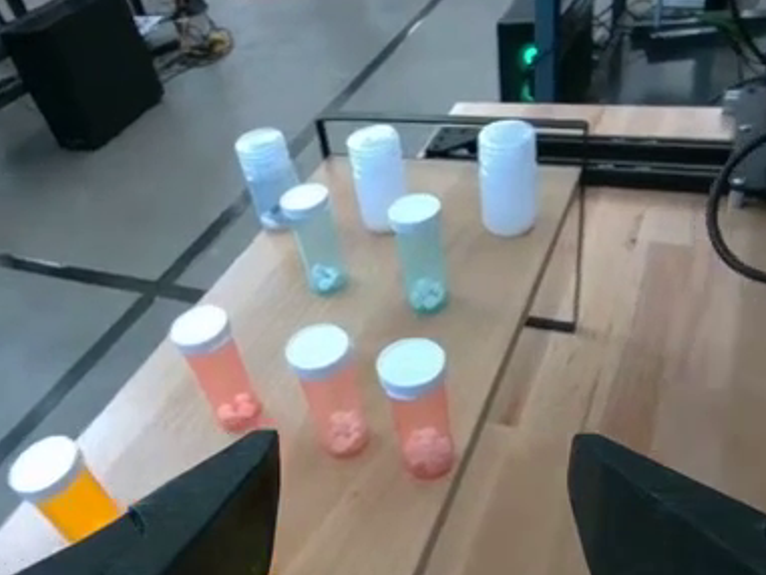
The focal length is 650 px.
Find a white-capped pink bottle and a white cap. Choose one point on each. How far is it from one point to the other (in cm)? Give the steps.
White-capped pink bottle: pixel (318, 348), depth ≈ 26.8 cm
White cap: pixel (411, 358), depth ≈ 25.0 cm
Gap across the image ≈ 3.7 cm
Depth gap = 26.8 − 25.0 = 1.8 cm
Distance = √(gap across the image² + depth gap²) = √(3.7² + 1.8²) = 4.1 cm
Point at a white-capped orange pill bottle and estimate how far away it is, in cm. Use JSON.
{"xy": [55, 483], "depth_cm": 24.1}
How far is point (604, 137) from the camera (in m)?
0.71
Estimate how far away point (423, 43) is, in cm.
342.2
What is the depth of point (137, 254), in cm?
244.4
